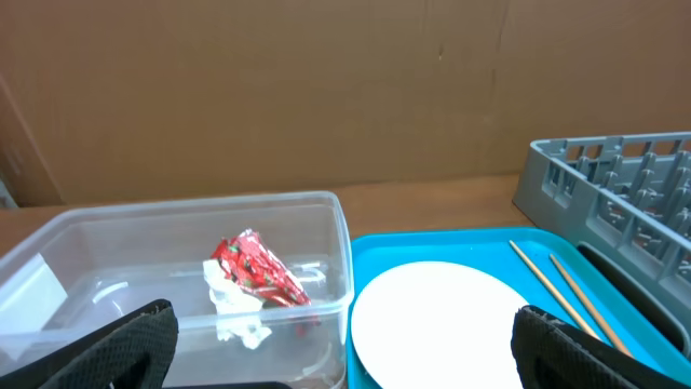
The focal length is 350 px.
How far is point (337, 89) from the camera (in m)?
0.579
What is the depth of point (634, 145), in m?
0.583
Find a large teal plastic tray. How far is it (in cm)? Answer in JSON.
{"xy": [476, 249], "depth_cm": 47.5}
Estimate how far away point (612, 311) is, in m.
0.372
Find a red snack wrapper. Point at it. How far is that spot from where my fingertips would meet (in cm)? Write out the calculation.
Where the fingertips would meet: pixel (343, 319), depth ≈ 9.5 cm
Red snack wrapper: pixel (255, 269), depth ≈ 35.1 cm
Ahead = object depth − fingertip depth = 35.1 − 9.5 = 25.6 cm
Right of the fingertips ≈ -9.1 cm
Down from the fingertips ≈ 4.0 cm
Straight-line distance = √(ahead² + right² + down²) = √(25.6² + (-9.1)² + 4.0²) = 27.5 cm
